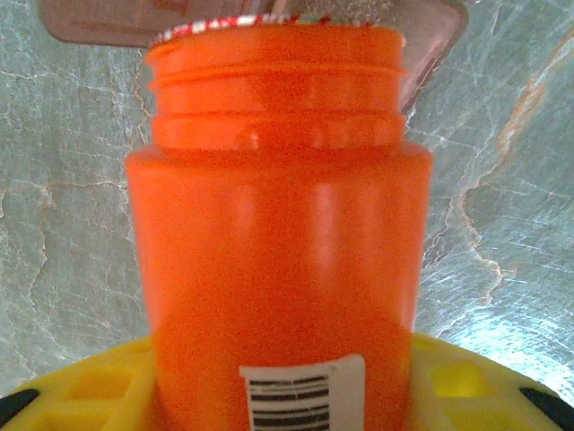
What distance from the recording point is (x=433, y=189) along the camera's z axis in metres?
0.117

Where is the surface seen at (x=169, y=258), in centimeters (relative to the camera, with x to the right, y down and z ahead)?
(-1.7, 0.6, 5.4)

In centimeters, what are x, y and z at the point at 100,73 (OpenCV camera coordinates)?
(-5.7, -4.5, 10.9)

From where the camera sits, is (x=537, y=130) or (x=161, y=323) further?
(x=537, y=130)

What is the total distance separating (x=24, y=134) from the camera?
0.129m

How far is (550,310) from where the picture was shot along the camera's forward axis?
144 millimetres

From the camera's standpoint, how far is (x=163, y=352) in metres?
0.060

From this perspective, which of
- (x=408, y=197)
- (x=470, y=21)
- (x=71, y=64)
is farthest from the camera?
(x=71, y=64)

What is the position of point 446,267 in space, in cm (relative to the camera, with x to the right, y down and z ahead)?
(6.4, 2.0, 13.8)

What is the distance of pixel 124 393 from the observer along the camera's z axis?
0.067 meters

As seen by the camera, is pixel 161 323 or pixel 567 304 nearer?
pixel 161 323

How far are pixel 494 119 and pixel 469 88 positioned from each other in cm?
1.3

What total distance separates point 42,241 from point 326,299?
0.546 ft

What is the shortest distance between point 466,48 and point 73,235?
0.549ft

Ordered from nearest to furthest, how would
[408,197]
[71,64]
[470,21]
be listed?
[408,197], [470,21], [71,64]

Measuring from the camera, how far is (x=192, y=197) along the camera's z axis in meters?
0.049

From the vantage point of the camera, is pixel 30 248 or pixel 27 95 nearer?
pixel 27 95

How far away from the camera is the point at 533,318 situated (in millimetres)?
148

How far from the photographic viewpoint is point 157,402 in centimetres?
6.3

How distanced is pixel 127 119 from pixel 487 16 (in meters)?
0.109

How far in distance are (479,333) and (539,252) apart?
0.052 m

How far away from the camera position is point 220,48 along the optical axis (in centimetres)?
4.8

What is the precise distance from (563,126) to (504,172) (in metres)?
0.019
